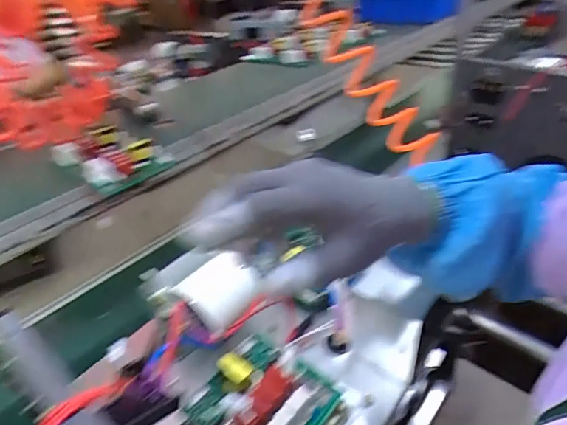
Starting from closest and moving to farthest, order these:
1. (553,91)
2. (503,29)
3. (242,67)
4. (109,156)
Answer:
(109,156) < (553,91) < (242,67) < (503,29)

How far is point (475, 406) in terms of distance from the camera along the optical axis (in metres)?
0.699

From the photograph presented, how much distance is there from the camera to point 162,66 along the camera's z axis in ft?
4.211

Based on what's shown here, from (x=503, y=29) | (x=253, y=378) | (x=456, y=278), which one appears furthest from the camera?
(x=503, y=29)

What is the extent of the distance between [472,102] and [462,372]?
0.520 meters

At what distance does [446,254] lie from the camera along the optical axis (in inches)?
11.74

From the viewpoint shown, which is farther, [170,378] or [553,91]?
[553,91]

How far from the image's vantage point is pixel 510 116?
0.779 metres

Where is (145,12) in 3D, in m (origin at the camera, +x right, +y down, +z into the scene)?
(-0.853, -1.235, 2.531)

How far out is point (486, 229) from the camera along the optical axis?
289 mm

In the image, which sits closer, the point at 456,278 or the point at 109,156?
the point at 456,278

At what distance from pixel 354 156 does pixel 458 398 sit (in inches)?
31.67

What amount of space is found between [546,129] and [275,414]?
0.711 m

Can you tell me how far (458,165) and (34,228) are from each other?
57.0 centimetres

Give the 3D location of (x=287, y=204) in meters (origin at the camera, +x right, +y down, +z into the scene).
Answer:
(0.002, -0.005, 0.247)

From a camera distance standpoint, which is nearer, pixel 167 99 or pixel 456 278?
pixel 456 278

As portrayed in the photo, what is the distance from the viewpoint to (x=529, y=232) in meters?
0.314

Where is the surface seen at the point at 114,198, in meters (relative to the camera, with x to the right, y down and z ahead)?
(-0.264, -0.023, 0.643)

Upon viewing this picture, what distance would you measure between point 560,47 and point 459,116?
1.984 metres

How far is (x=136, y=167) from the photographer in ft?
2.079

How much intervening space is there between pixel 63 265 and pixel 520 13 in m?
2.370

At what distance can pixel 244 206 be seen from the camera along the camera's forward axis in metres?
0.244

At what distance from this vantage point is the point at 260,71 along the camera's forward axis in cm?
101.0
